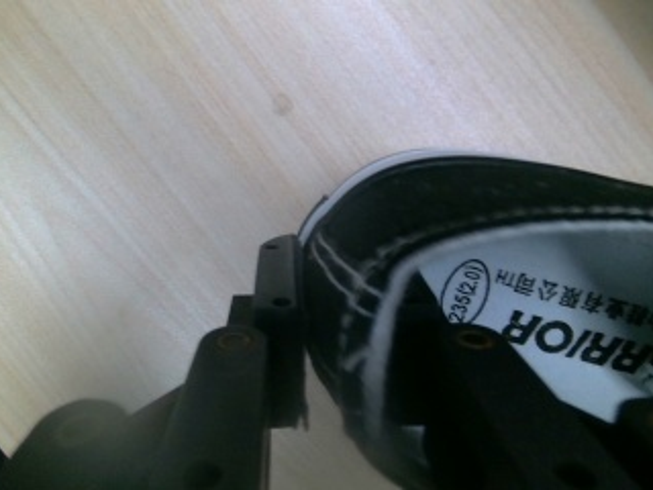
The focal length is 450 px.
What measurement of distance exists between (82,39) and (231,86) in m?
0.05

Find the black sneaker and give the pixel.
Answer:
(511,307)

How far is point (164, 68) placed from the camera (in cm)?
12.8

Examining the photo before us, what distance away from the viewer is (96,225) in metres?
0.14

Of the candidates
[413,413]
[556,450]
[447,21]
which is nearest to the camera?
[556,450]

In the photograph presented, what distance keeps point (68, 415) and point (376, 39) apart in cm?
11.6

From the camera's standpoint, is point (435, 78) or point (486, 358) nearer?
point (486, 358)

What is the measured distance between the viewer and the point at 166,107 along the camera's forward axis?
0.13m

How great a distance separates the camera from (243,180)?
0.432ft

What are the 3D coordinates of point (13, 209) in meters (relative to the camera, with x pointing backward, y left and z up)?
(-0.135, 0.102, 0.012)

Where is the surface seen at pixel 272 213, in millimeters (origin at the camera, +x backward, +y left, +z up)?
(-133, 16, 10)

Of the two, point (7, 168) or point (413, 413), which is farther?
point (7, 168)

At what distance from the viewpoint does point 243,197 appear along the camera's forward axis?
132mm

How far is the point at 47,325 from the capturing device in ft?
0.46

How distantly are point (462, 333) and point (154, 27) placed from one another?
0.393ft

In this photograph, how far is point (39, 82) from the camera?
130mm

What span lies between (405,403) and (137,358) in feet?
0.32

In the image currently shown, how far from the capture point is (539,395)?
61mm
